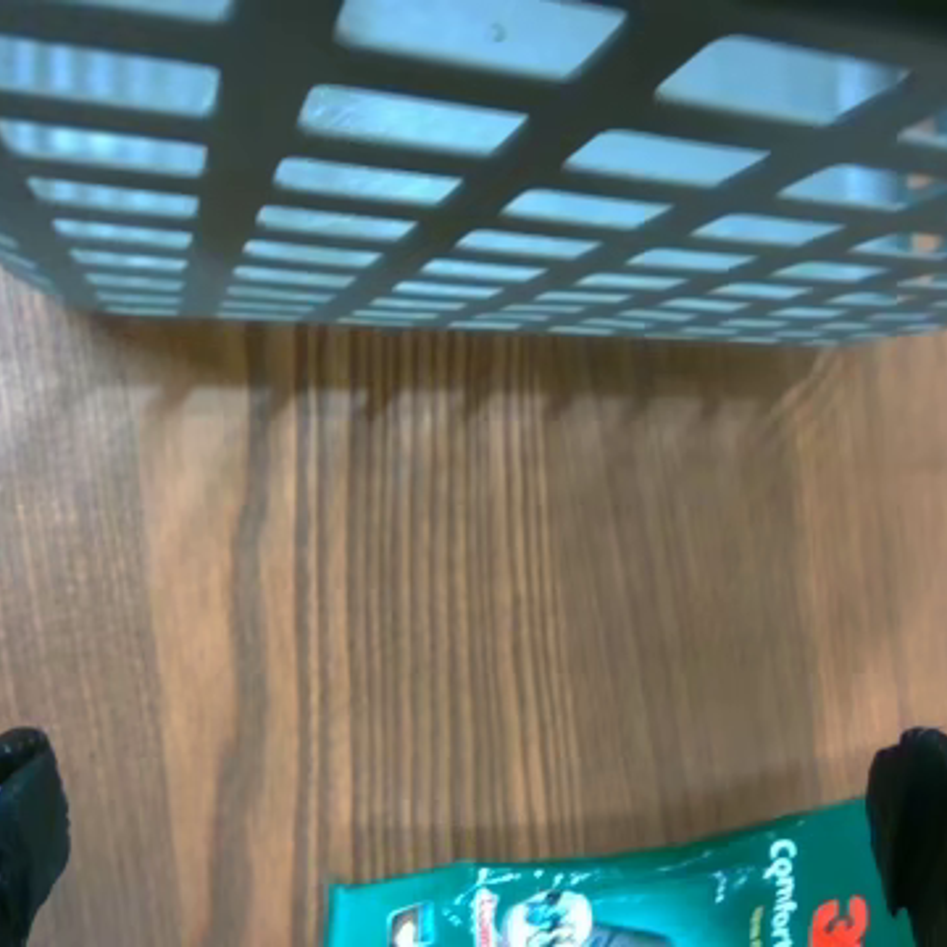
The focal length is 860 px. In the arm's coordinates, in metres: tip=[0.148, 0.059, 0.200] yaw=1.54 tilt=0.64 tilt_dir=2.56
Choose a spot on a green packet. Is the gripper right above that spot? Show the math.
Green packet: pixel (772, 885)
Going straight down, the gripper lands at: (247, 619)
Gap right in the image ≈ 0.207 m
Gap up in the image ≈ -0.111 m
Image right, in the arm's axes = (cos(yaw), sin(yaw)) = (cos(1.54), sin(1.54)) = (0.031, 1.000)
Image up, in the arm's axes = (-sin(yaw), cos(yaw)) = (-1.000, 0.031)
Move = gap right × image right + gap up × image up = 0.207 × (0.031, 1.000) + (-0.111) × (-1.000, 0.031) = (0.117, 0.204) m
Goal = tip + move = (0.148, 0.059) + (0.117, 0.204) = (0.265, 0.263) m
Distance to move = √(0.117² + 0.204²) = 0.235 m
Lined up (within 0.02 m)? 0.235 ≥ 0.02, so no
